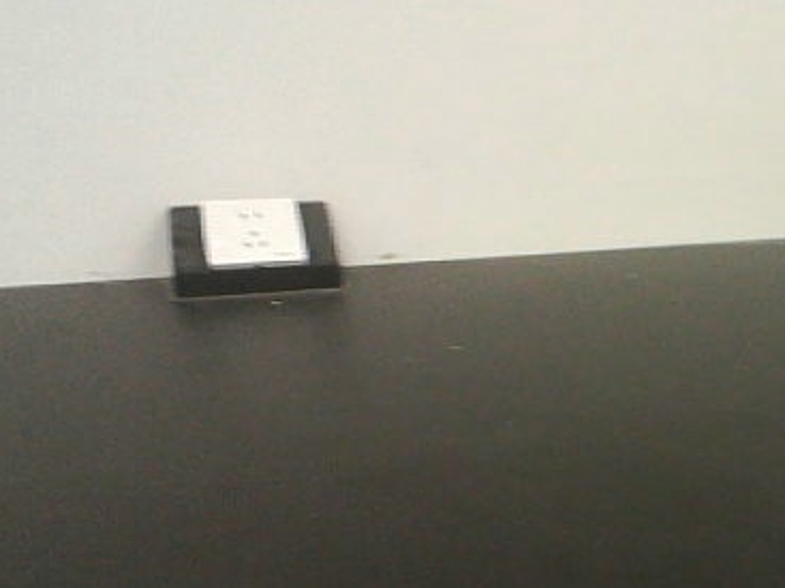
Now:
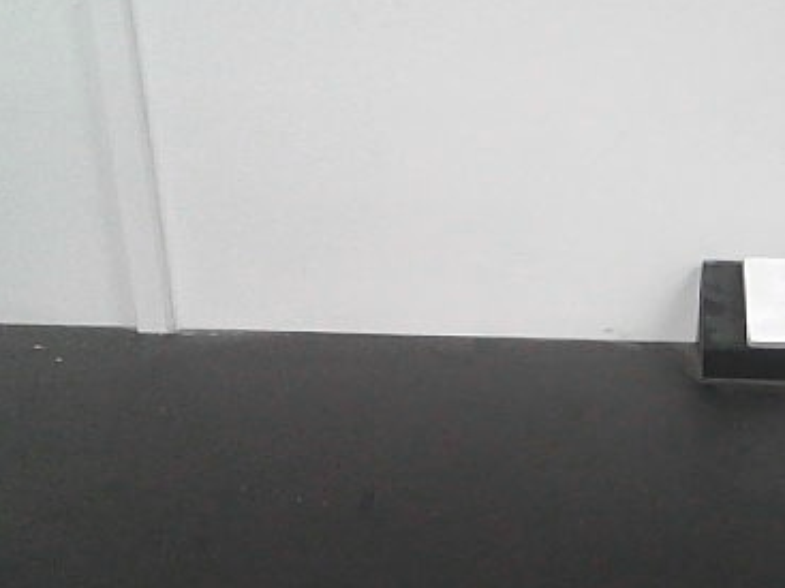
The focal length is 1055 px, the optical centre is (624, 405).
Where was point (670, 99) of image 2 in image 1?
[112, 74]
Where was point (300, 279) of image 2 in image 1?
out of view
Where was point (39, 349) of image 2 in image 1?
out of view
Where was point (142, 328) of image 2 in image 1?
out of view
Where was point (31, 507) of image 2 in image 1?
out of view
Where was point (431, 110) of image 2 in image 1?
out of view
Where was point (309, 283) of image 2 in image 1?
out of view
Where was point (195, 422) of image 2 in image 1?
out of view
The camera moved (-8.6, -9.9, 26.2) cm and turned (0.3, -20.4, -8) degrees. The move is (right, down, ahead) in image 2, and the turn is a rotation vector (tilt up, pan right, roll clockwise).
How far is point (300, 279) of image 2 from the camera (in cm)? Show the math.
Same point in image 1: out of view, so can't triangulate
Depth ≈ 81.6 cm
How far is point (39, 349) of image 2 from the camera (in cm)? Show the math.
Same point in image 1: out of view, so can't triangulate
Depth ≈ 77.1 cm
